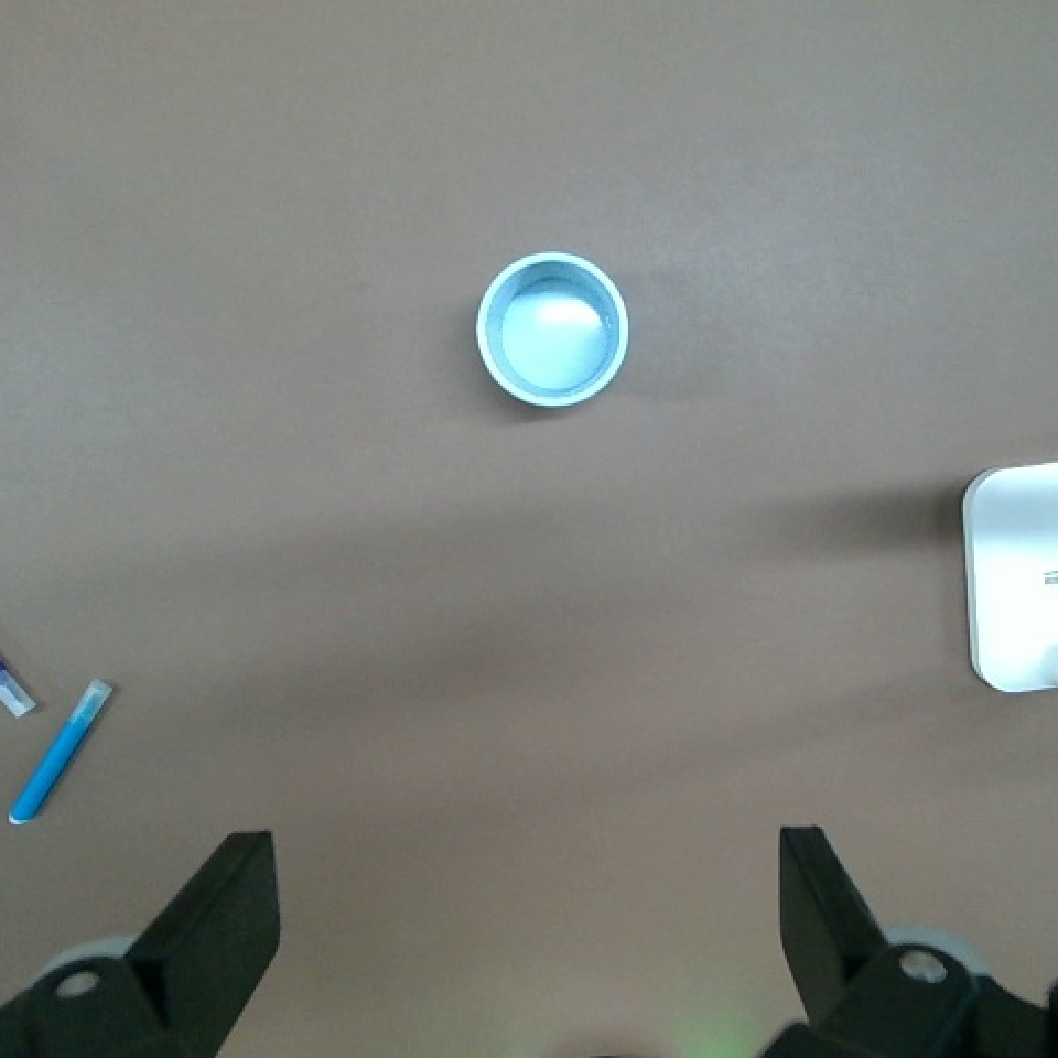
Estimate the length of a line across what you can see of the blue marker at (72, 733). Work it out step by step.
Physical size ≈ 13.2 cm
Endpoints: (16, 823), (105, 681)
Apparent size = √((105 − 16)² + (823 − 681)²) = 168 px
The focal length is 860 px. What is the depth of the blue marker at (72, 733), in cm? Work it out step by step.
Depth = focal length × physical size ÷ apparent size = 860 × 13.2 ÷ 168 = 67.6 cm
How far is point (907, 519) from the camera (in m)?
0.621
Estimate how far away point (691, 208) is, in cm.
58.5
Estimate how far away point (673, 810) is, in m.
0.661
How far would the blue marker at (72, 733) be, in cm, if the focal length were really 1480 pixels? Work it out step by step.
Depth = focal length × physical size ÷ apparent size = 1480 × 13.2 ÷ 168 = 116.3 cm
